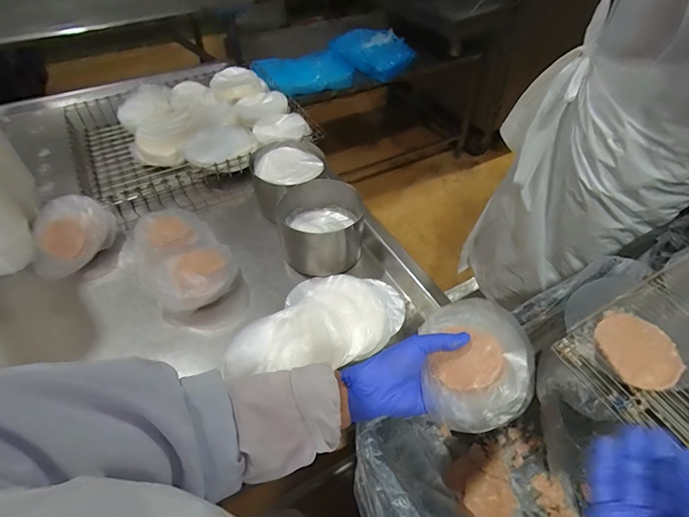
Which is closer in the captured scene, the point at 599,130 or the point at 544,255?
the point at 599,130

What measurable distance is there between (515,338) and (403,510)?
0.209 m

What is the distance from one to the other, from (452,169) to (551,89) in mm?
1520

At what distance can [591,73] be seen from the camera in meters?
0.698

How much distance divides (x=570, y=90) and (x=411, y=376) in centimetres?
61.1

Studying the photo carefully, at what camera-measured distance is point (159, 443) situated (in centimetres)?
29.9

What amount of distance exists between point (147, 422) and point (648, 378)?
0.431 metres

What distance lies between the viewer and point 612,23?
0.664 meters

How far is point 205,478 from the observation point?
1.051 ft

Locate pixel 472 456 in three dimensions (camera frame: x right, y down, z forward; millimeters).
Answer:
(210, 326, 643)

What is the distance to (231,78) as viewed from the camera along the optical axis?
1.038 m

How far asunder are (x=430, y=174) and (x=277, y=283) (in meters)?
1.747

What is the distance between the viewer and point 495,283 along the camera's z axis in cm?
106.1

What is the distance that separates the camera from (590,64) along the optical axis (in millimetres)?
698

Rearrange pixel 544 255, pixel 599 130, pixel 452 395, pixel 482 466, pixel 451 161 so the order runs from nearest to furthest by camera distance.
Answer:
pixel 452 395
pixel 482 466
pixel 599 130
pixel 544 255
pixel 451 161

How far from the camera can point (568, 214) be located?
787 mm

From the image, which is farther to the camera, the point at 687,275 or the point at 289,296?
the point at 289,296

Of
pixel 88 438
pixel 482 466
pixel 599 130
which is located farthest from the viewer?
pixel 599 130

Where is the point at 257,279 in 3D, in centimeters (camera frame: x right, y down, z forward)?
(-15.7, 3.9, 70.2)

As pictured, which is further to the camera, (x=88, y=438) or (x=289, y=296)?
(x=289, y=296)

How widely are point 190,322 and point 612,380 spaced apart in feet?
1.844

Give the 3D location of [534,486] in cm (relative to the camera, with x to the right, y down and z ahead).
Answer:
(30.2, 36.3, 62.0)

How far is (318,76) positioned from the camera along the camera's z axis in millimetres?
1646
